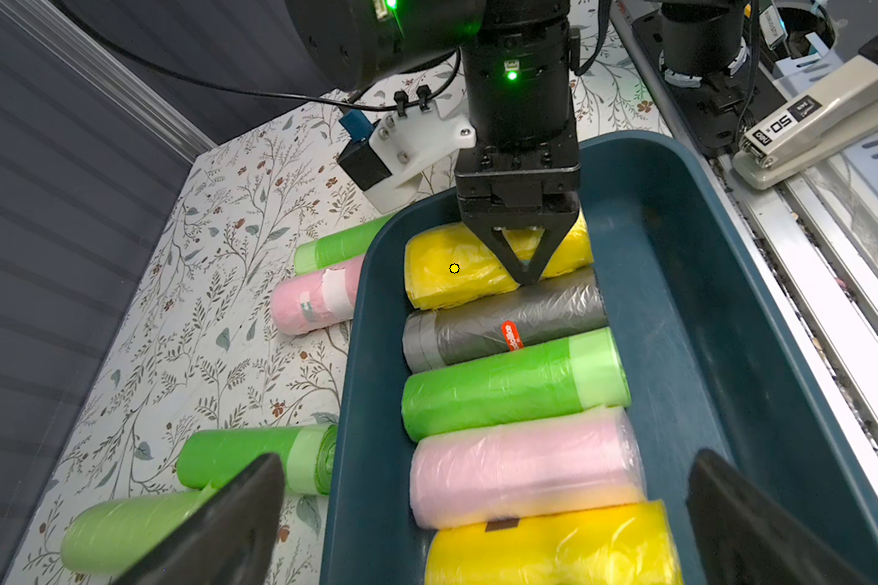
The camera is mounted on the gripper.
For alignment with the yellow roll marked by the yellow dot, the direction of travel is left.
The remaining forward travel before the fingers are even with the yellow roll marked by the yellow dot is nineteen centimetres.
